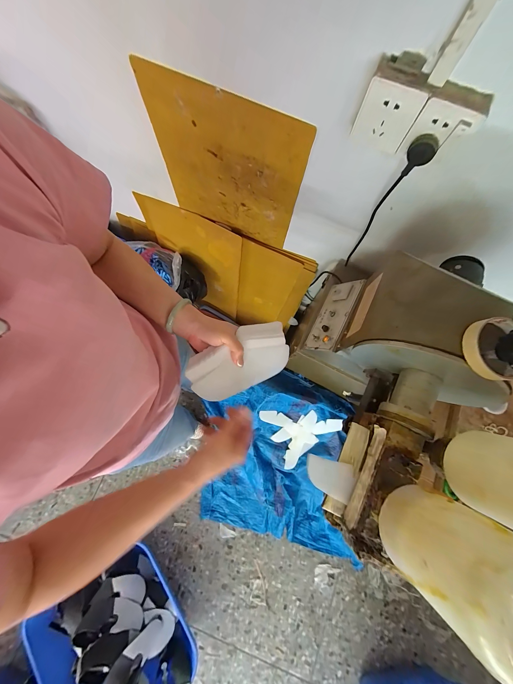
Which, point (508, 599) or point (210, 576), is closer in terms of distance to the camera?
point (508, 599)

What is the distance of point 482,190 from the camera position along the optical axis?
17.95 inches

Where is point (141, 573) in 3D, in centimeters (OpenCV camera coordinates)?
(-50.9, 102.0, 105.1)

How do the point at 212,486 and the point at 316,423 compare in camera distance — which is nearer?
the point at 316,423

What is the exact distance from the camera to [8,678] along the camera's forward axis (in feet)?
3.18

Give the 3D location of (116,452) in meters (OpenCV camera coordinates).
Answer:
(-0.203, 0.161, 0.347)

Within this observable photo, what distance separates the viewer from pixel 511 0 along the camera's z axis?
0.900ft

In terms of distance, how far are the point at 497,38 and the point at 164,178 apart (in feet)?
2.52

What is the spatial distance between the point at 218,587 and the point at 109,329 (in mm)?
1486

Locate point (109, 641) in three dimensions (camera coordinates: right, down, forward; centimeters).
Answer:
(-55.8, 113.6, 90.4)

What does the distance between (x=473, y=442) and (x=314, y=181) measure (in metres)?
0.64

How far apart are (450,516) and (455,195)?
56.9 cm

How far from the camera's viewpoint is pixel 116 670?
86.0cm

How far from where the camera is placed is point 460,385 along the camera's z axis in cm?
38.4

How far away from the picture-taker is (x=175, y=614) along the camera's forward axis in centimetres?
101.4

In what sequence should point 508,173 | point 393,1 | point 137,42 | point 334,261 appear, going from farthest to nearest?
1. point 334,261
2. point 137,42
3. point 508,173
4. point 393,1

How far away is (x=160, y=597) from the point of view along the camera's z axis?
102.5cm

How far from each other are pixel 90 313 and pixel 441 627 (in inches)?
73.80

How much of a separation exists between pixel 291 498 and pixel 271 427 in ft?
1.33

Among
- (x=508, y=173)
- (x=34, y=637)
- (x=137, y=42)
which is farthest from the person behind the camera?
(x=34, y=637)

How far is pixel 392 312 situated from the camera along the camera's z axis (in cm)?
40.7

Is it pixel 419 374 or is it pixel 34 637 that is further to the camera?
pixel 34 637

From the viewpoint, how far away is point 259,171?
1.949 feet
